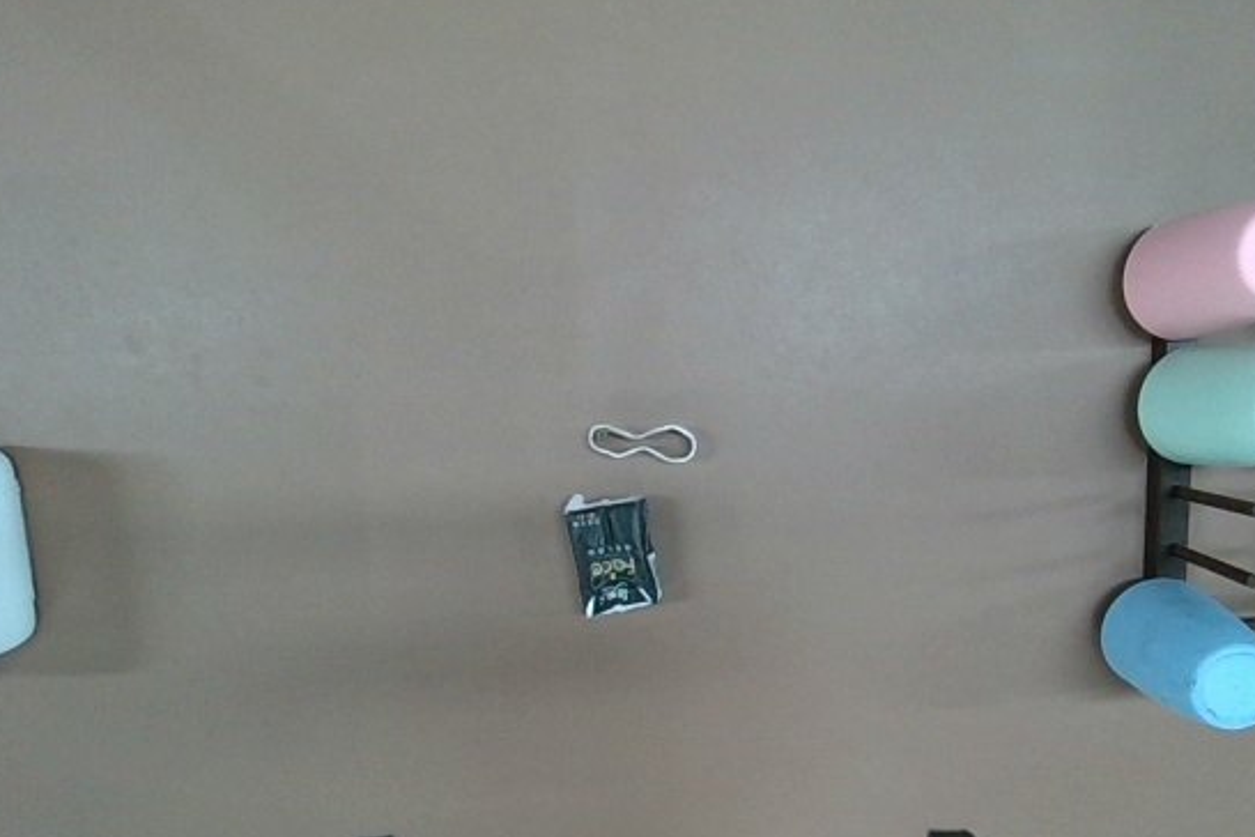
Query: How wide should I open the fingers to get around the black packet? (Unit: centimetres)
Result: 5.0
Query: Need the black packet's length. (Unit: centimetres)
Result: 7.6
Query: Give me the depth of the black packet. (Unit: centimetres)
Result: 58.8
